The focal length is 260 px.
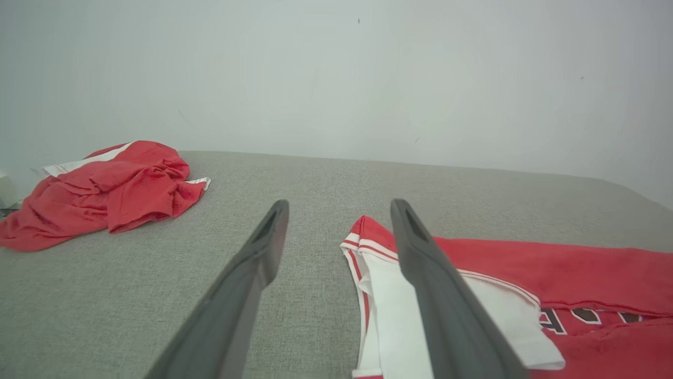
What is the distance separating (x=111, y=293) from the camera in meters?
0.215

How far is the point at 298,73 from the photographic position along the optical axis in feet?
1.935

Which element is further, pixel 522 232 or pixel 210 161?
pixel 210 161

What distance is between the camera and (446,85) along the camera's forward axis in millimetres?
606

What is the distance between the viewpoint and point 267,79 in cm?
59.4

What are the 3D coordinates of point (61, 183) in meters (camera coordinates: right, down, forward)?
(-0.356, -0.022, 0.307)

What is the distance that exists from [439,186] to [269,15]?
0.501m

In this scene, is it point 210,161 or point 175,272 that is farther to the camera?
point 210,161

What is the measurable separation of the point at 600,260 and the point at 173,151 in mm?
604

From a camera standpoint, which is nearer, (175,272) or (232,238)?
(175,272)

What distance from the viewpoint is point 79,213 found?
0.271 metres

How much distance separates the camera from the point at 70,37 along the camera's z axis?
532 mm

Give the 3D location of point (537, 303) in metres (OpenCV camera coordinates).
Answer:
(0.170, 0.087, 0.209)

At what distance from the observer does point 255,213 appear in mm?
312

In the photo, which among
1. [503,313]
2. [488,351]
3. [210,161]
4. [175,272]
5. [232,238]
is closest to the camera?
[488,351]

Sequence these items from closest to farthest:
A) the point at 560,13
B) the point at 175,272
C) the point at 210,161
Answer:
the point at 175,272
the point at 210,161
the point at 560,13

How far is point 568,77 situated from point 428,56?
0.363 metres

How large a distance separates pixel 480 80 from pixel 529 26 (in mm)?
146

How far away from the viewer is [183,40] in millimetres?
548

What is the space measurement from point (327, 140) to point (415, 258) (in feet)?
2.035

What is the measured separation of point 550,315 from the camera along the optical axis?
225 millimetres

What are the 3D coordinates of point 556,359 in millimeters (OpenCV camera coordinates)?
(159, 115, 175)
